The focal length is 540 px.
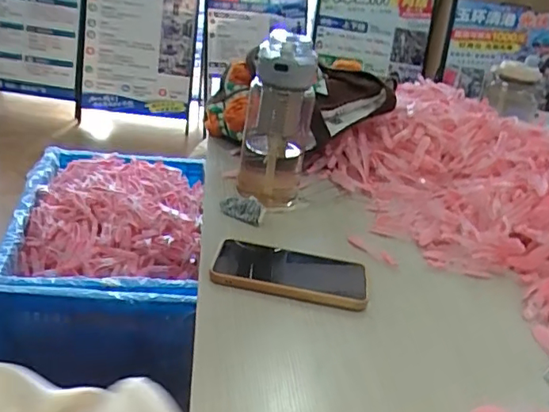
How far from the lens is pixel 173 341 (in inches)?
40.18

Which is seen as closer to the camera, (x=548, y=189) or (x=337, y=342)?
(x=337, y=342)

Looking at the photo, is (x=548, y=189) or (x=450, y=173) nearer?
(x=548, y=189)

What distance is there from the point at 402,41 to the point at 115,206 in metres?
1.910

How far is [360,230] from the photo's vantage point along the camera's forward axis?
666 mm

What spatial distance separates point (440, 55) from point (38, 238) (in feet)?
6.824

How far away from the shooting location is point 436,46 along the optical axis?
2605 mm

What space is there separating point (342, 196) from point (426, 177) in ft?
0.477

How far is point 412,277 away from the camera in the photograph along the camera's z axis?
0.599 metres

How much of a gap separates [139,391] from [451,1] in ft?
8.671

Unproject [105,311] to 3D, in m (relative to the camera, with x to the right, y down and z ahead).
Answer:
(-0.313, 0.196, 1.004)

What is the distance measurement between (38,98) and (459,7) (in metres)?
2.054

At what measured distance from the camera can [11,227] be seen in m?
1.133

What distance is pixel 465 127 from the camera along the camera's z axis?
2.928 feet

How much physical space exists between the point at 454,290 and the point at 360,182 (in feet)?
0.797

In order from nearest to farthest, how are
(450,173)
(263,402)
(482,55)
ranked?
(263,402), (450,173), (482,55)

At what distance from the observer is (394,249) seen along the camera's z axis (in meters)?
0.639

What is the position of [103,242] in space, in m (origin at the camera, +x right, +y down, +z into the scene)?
(-0.360, 0.077, 1.138)

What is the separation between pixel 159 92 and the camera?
2835 millimetres

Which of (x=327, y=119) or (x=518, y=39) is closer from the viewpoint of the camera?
(x=327, y=119)

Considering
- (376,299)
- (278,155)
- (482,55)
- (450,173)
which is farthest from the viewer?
(482,55)

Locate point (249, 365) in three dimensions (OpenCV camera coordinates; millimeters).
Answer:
(-24, 149, 506)

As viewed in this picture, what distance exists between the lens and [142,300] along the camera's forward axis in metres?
1.016
